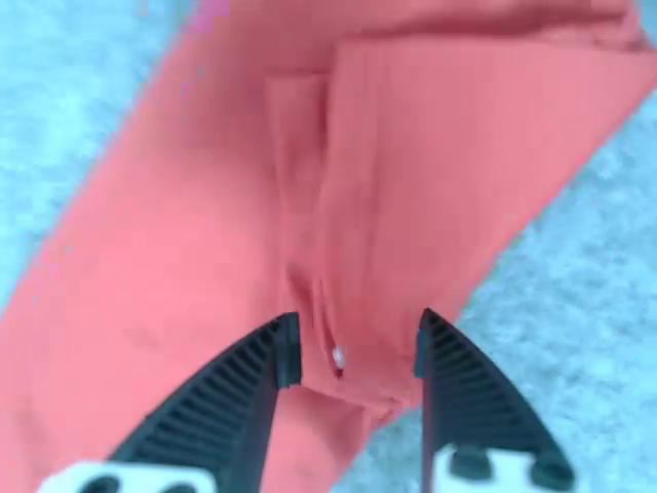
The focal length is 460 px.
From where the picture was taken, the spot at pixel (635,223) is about 0.16 m away.
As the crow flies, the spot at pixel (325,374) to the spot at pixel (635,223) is 0.12 m.
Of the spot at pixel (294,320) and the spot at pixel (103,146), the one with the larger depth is the spot at pixel (103,146).
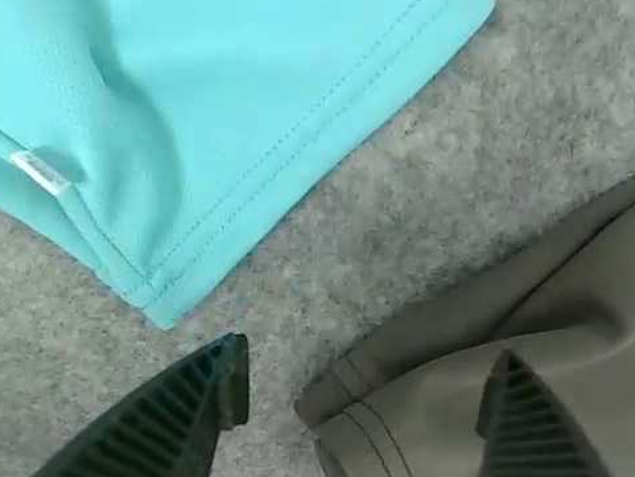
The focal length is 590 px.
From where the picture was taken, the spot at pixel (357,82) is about 0.19 m away.
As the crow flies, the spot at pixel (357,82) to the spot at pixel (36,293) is 0.12 m.
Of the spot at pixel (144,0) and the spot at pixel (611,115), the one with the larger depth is the spot at pixel (611,115).
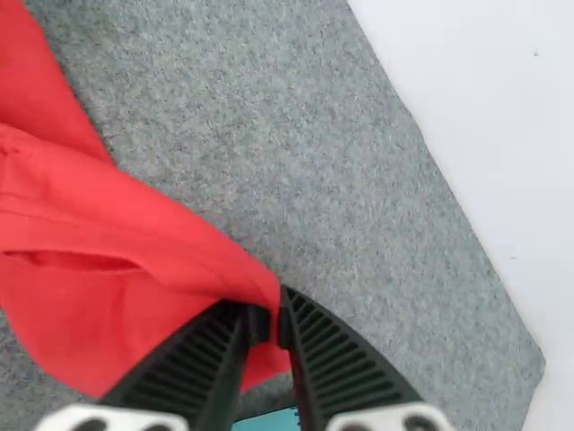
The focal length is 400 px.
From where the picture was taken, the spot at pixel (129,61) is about 0.26 m away.
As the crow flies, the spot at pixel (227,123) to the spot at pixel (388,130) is 0.19 m.
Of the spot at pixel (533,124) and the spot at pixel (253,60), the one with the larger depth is the spot at pixel (533,124).
